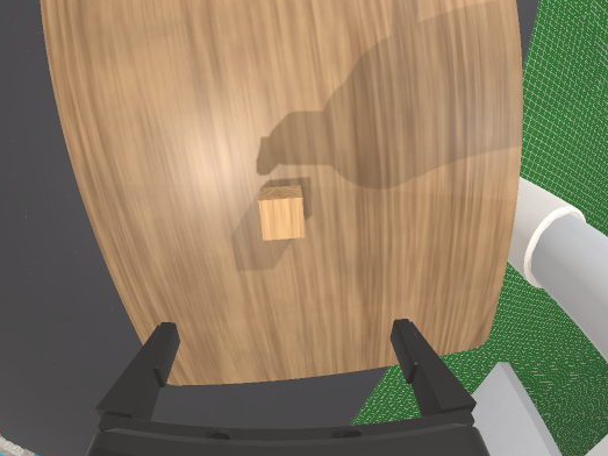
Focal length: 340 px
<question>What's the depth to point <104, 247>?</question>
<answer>approximately 10 inches</answer>
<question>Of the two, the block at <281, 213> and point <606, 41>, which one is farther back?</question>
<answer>point <606, 41></answer>
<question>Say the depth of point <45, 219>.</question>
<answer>approximately 10 inches</answer>
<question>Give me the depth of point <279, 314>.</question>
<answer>approximately 12 inches</answer>
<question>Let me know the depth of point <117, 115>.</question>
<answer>approximately 9 inches</answer>
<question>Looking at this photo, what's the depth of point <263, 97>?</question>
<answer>approximately 9 inches</answer>
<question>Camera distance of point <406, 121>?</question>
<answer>approximately 9 inches</answer>
